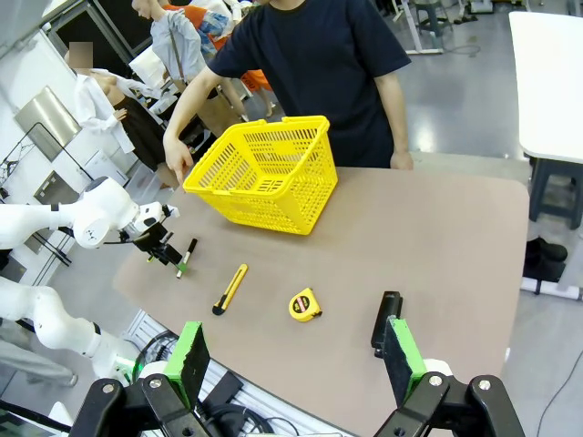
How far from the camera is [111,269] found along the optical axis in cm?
281.3

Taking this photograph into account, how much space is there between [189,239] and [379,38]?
801 mm

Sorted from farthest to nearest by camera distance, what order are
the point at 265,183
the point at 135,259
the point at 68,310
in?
the point at 68,310, the point at 135,259, the point at 265,183

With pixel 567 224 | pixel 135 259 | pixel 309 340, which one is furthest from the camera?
pixel 567 224

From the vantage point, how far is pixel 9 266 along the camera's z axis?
2900mm

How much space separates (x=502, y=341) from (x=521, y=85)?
2.729 feet

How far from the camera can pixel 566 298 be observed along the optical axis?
110.3cm

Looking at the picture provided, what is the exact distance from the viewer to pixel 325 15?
0.700 metres

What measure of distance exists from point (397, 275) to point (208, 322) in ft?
1.493

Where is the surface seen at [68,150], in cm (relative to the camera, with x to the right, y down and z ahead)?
(-274.8, -93.6, 337.2)

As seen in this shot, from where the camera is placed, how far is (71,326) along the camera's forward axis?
0.764m

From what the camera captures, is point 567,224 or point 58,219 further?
point 567,224

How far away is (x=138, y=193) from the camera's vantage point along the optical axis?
344.5cm

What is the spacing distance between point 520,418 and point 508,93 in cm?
227.6

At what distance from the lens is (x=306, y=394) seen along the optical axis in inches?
21.74

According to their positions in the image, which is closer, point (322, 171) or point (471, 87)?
point (322, 171)

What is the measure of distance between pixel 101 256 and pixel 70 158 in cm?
139.6

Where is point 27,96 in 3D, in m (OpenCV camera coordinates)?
(-3.105, -1.527, 2.786)

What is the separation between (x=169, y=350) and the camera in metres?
0.942

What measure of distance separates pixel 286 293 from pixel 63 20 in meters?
4.436

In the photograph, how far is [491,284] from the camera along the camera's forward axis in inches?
20.46

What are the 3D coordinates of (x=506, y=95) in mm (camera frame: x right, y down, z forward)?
(1672, -1024, 2057)
